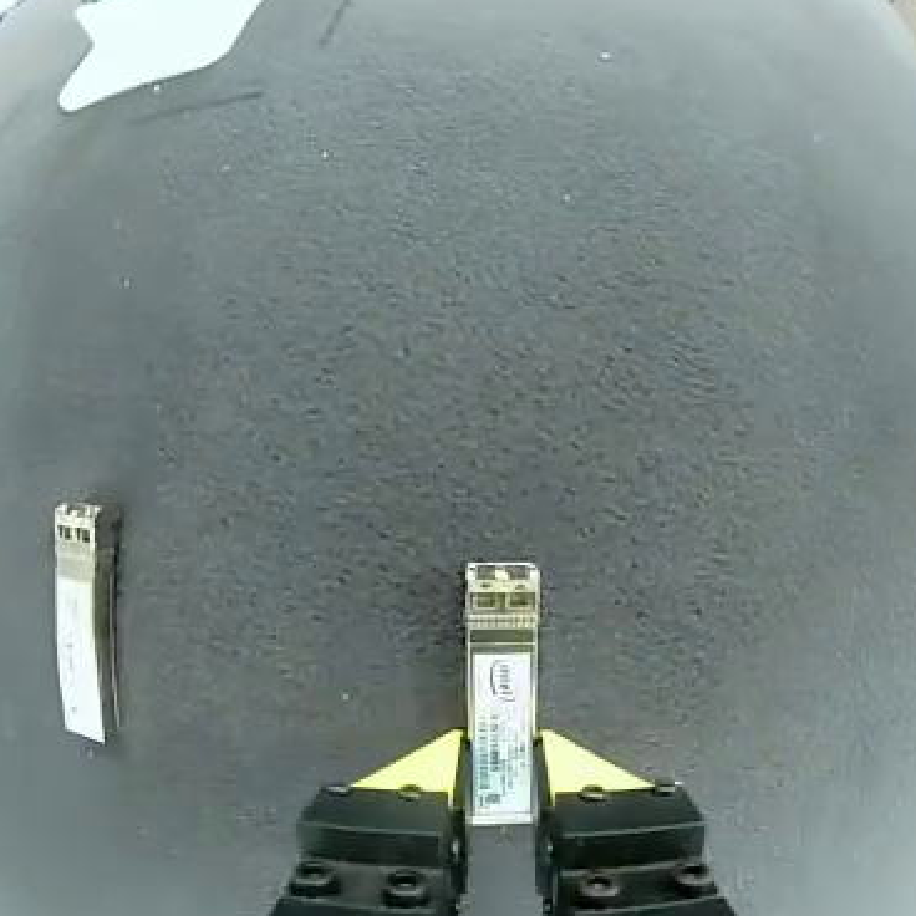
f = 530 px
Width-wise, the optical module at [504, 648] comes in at 1.4 centimeters.
